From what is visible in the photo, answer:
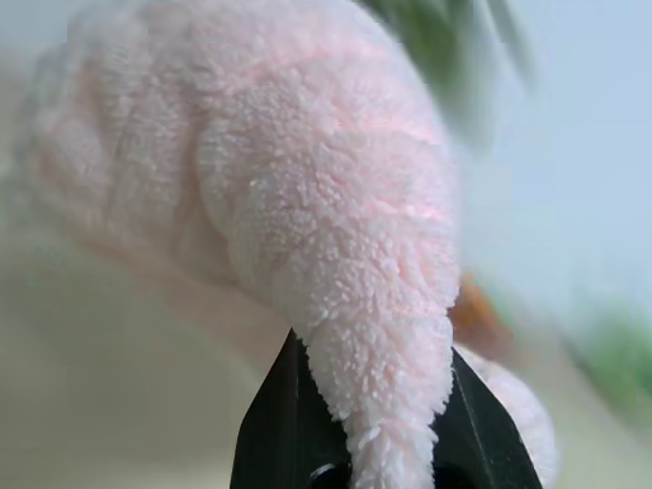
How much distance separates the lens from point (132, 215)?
4.08 inches

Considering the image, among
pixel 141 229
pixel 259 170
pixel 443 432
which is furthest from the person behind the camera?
pixel 141 229

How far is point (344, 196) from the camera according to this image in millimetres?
73

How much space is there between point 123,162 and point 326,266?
0.06m

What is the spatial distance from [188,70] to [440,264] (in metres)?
0.06

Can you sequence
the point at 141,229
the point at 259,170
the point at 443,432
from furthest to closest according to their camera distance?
the point at 141,229, the point at 259,170, the point at 443,432

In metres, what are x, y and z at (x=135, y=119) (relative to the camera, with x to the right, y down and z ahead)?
(-0.039, -0.025, 0.101)

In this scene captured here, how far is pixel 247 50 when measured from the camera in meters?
0.09

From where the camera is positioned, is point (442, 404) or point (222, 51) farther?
point (222, 51)

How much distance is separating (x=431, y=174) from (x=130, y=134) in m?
0.06

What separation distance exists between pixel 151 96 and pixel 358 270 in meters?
0.06

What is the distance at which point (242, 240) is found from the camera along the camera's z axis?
8.0cm

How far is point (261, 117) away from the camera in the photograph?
3.38 inches

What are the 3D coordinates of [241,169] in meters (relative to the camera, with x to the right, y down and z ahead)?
(-0.014, -0.012, 0.084)

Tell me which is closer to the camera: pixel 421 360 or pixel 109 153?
pixel 421 360

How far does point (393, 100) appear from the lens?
94 millimetres

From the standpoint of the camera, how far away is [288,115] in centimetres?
8.4

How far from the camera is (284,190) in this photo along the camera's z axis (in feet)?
0.25

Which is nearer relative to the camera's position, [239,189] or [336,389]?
[336,389]

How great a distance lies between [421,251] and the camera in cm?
7.0

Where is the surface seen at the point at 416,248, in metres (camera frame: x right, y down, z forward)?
(0.012, 0.001, 0.070)
